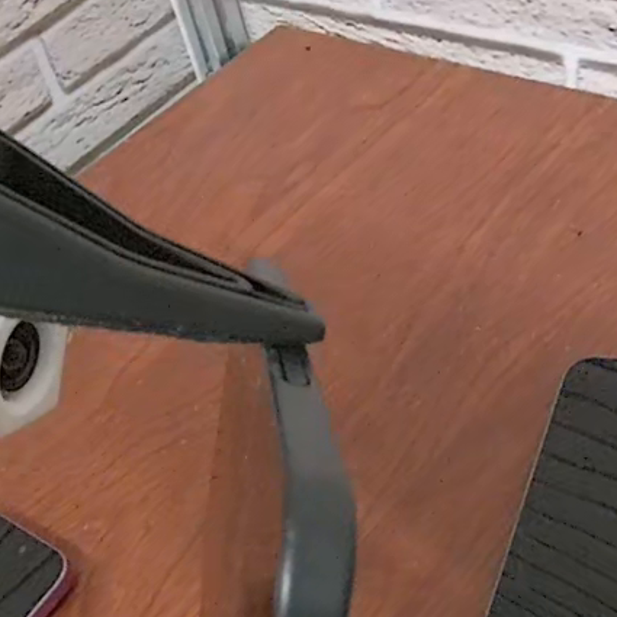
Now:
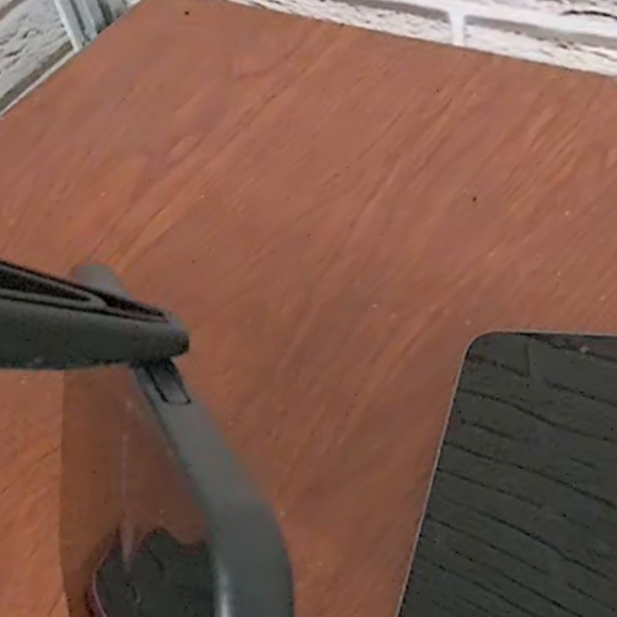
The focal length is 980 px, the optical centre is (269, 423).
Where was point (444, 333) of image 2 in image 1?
[545, 357]
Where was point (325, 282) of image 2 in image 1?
[431, 304]
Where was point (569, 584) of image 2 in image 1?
out of view
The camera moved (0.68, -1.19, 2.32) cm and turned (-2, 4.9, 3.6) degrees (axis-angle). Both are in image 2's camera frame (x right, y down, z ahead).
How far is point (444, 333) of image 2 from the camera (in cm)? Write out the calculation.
Match in image 1: (545, 357)
Lens distortion: small
With the camera's turn undone = (545, 357) rotated by (2, -4.9, -3.6) degrees = (452, 310)
Disparity in y = 310 − 333 = -23 px
Pixels from centre = 310 − 423 = -113 px
Depth = (focal length × move down − pixels from centre × move ahead) / disparity = (980 × (-1.19) − (-113) × 2.32) / (-23) = (-1166.2 − (-262.16)) / (-23) = -904.04 / (-23) = 39.3 cm
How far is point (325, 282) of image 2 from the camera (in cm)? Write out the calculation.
Match in image 1: (431, 304)
Lens distortion: small, but non-square pixels can throw off triangulation
Estimated depth ≈ 42.6 cm
